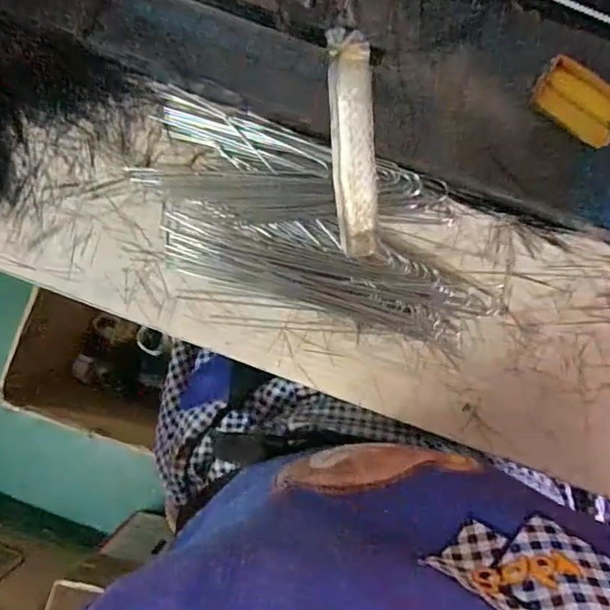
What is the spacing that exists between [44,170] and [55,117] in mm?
37

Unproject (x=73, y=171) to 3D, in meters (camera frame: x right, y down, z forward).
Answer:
(-0.159, -0.091, 0.379)

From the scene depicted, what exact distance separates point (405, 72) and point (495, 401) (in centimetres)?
23.1

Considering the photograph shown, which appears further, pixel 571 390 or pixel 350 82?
pixel 571 390

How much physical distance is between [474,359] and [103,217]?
0.900 feet

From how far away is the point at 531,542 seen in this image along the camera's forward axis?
21.9 cm

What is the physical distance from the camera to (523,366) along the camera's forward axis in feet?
1.188

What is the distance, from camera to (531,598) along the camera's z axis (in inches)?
7.92

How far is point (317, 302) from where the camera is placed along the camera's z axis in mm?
369

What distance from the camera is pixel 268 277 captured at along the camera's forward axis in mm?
371

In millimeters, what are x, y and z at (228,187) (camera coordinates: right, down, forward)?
(-51, -79, 367)

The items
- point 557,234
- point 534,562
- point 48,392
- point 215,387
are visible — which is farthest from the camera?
point 48,392

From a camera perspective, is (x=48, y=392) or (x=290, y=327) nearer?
(x=290, y=327)

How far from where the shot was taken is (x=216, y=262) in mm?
373

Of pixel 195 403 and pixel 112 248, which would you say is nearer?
pixel 112 248

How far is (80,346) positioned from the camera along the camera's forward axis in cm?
100.2

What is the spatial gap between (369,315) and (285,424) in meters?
0.104

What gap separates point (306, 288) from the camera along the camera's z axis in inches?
14.50

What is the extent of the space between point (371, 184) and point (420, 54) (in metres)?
0.136

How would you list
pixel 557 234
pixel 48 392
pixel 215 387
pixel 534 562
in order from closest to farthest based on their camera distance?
pixel 534 562, pixel 557 234, pixel 215 387, pixel 48 392

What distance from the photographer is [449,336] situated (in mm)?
364

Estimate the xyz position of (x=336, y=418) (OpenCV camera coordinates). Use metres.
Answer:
(0.023, 0.082, 0.388)

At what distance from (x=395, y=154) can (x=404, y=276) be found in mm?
79
